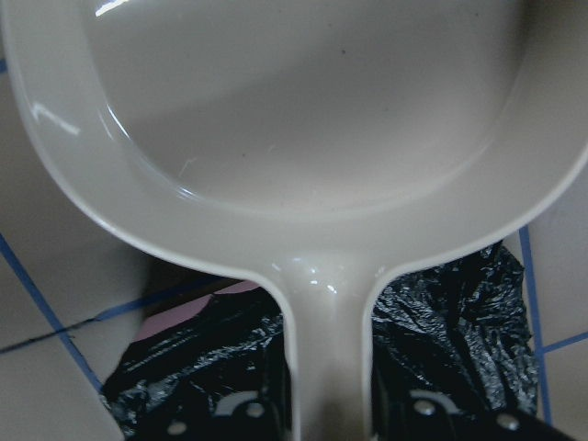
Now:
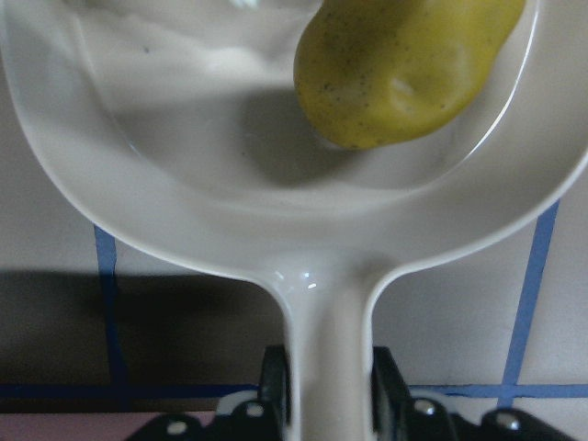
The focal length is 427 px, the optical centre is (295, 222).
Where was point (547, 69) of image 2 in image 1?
out of view
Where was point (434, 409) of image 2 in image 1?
on the gripper
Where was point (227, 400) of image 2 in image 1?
on the gripper
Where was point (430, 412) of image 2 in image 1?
on the gripper
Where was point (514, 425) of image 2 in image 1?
on the gripper
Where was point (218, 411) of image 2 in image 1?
on the gripper
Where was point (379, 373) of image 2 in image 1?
on the gripper
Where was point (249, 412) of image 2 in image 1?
on the gripper
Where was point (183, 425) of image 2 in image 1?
on the gripper
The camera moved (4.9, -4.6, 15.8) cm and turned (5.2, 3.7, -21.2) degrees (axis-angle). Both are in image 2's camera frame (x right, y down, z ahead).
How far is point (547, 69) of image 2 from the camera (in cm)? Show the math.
Same point in image 1: out of view, so can't triangulate
Depth by eye ~ 17.9 cm
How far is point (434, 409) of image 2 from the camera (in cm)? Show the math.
Same point in image 1: it moves with the camera, so can't triangulate
Depth by eye ~ 11.2 cm
